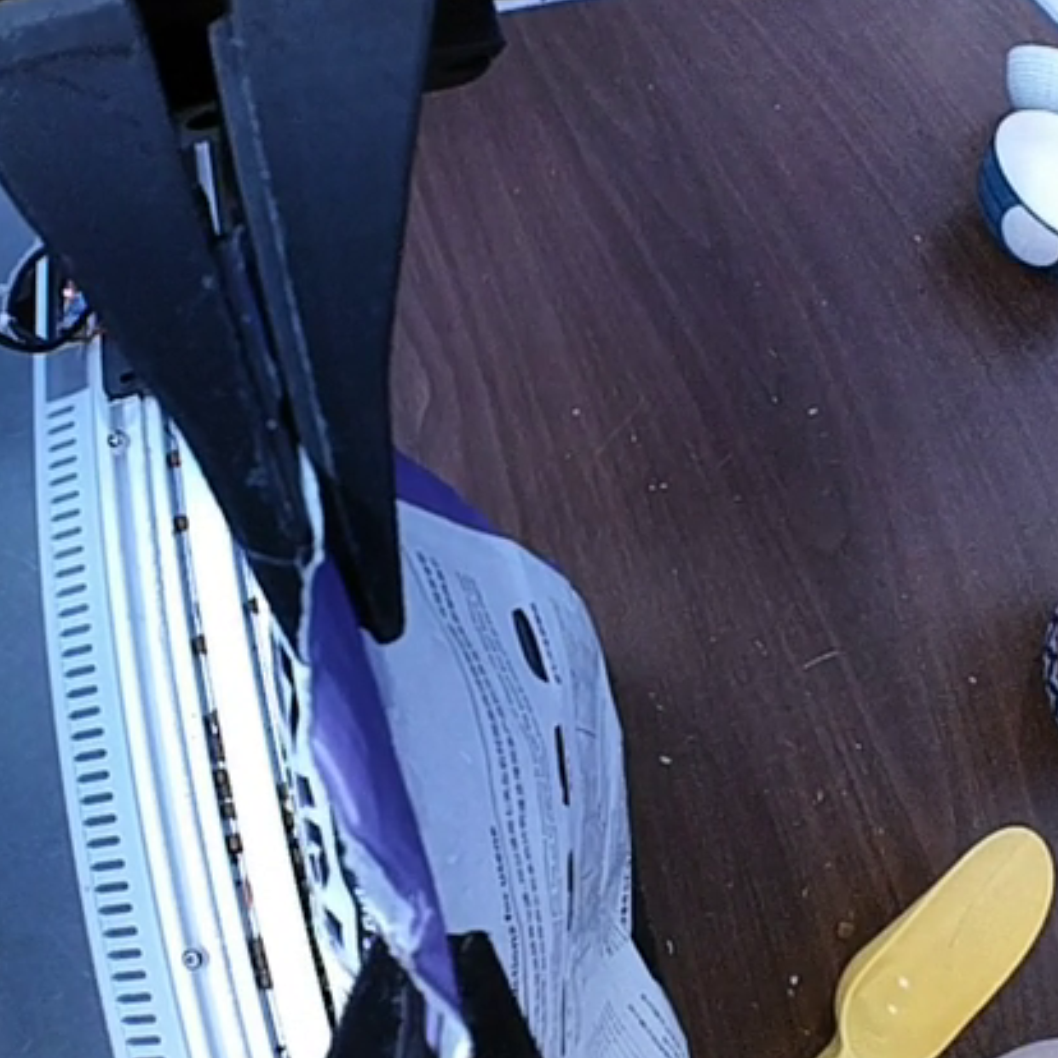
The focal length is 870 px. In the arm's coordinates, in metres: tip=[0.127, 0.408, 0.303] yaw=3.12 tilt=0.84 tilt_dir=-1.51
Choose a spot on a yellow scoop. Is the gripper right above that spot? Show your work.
Yellow scoop: pixel (913, 987)
Going straight down, the gripper lands at: (433, 967)
Gap right in the image ≈ 0.174 m
Gap up in the image ≈ -0.059 m
Image right, in the arm's axes = (cos(yaw), sin(yaw)) = (cos(3.12), sin(3.12)) = (-1.000, 0.022)
Image up, in the arm's axes = (-sin(yaw), cos(yaw)) = (-0.022, -1.000)
Move = gap right * image right + gap up * image up = 0.174 * (-1.000, 0.022) + (-0.059) * (-0.022, -1.000) = (-0.173, 0.063) m
New position = tip + move = (0.127, 0.408) + (-0.173, 0.063) = (-0.046, 0.471) m
Length of the move = sqrt((-0.173)^2 + 0.063^2) = 0.184 m
Lined up (within 0.02 m)? 0.184 >= 0.02, so no
